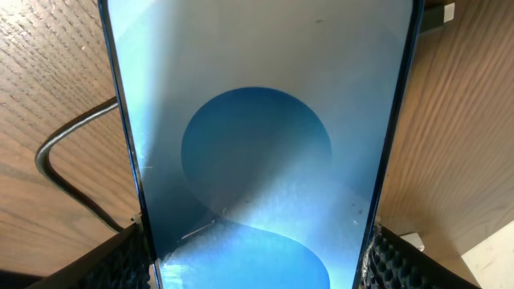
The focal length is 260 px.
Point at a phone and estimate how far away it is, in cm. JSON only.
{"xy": [259, 81], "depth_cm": 6.4}
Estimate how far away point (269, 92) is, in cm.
6.5
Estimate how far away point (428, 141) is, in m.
0.222
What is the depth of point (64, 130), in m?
0.149
